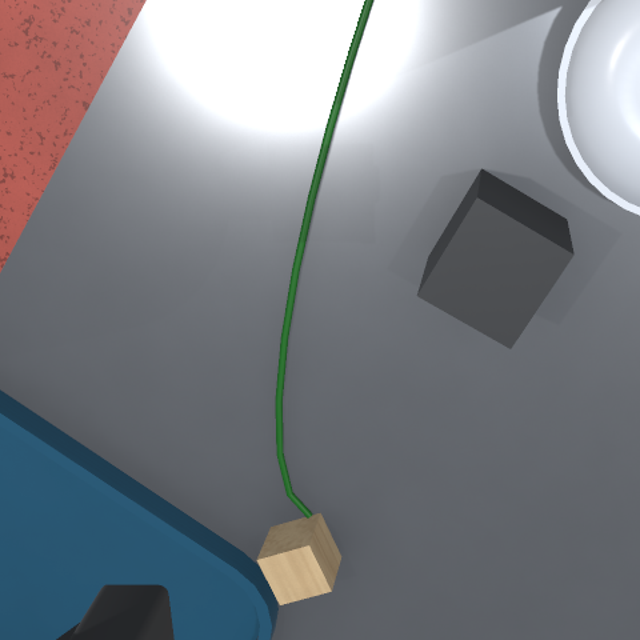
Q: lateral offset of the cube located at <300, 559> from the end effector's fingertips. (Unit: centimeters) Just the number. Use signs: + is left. 8.7
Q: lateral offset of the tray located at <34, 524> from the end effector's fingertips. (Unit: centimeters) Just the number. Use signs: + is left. 22.8
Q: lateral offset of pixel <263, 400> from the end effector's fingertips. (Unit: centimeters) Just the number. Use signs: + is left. 10.6
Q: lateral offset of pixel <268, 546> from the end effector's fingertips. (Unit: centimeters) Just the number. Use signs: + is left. 10.5
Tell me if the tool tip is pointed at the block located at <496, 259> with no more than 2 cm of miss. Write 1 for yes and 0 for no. 0
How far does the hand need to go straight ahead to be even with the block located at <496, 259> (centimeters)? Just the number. 25.5
